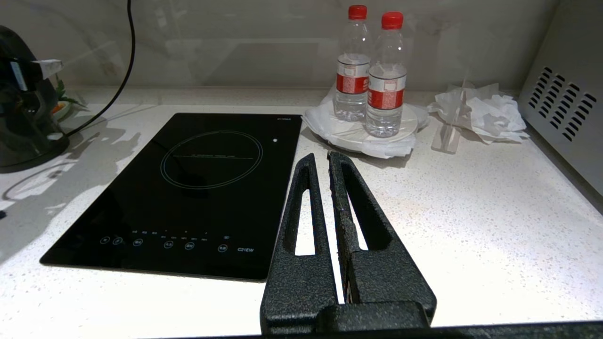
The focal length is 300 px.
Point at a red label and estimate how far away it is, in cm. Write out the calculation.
Position in the image: (386, 100)
Opposite edges: (368, 99), (402, 99)
Size in the image = 402 - 368 = 34 px
Actual size ≈ 5.7 cm
Depth = focal length × actual size / size in the image = 300 × 5.7 / 34 = 50.3 cm
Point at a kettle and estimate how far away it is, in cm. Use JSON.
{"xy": [34, 140], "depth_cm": 54.6}
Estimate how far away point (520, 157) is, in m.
0.537
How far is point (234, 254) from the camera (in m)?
0.386
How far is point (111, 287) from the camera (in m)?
0.359
